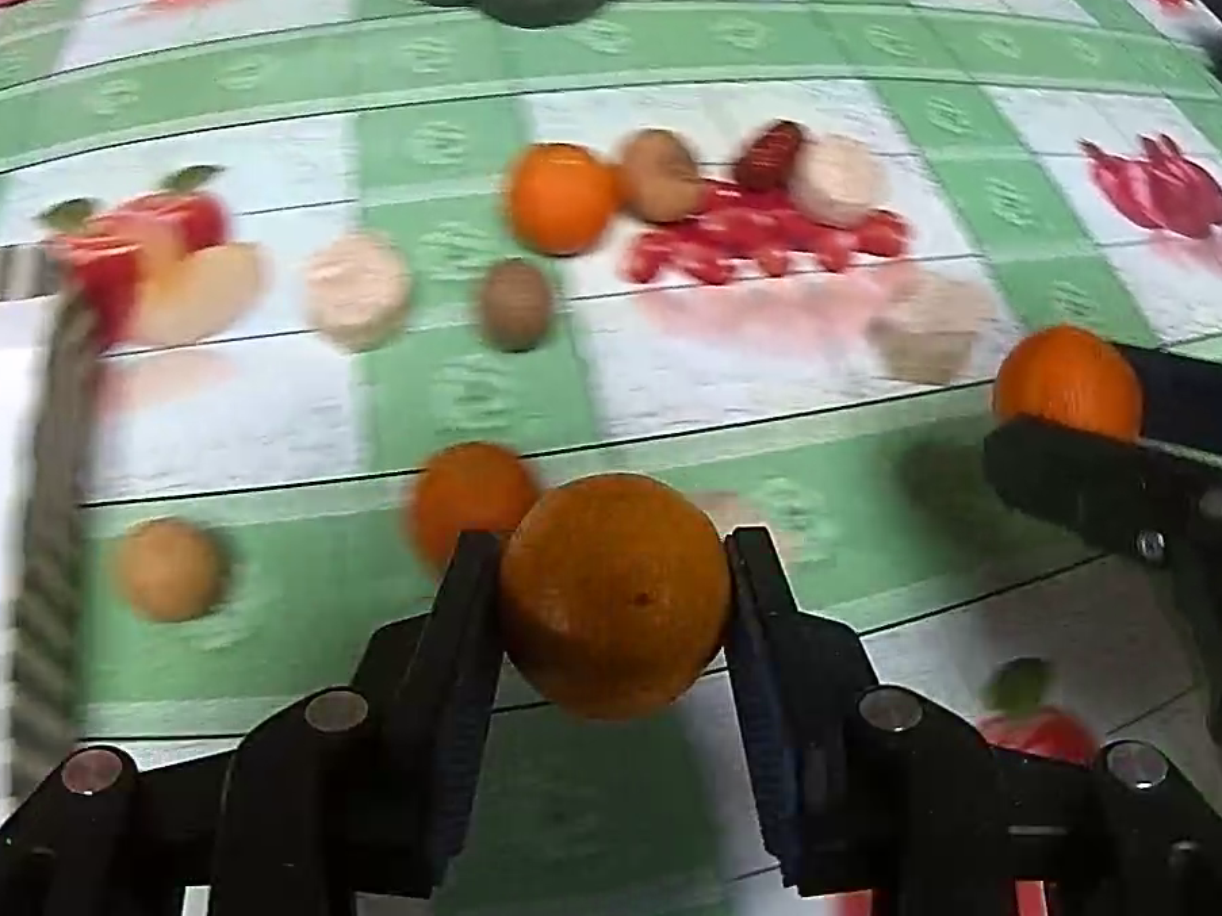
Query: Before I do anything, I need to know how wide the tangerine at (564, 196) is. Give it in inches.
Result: Close to 1.2 in.
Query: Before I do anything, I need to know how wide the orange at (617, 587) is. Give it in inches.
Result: Close to 1.1 in.
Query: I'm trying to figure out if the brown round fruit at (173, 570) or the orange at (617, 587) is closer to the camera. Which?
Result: The orange is closest.
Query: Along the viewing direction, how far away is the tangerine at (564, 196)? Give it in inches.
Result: Estimated at 8.7 in.
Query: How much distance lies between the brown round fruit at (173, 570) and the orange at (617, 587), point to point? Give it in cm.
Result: Roughly 10.9 cm.
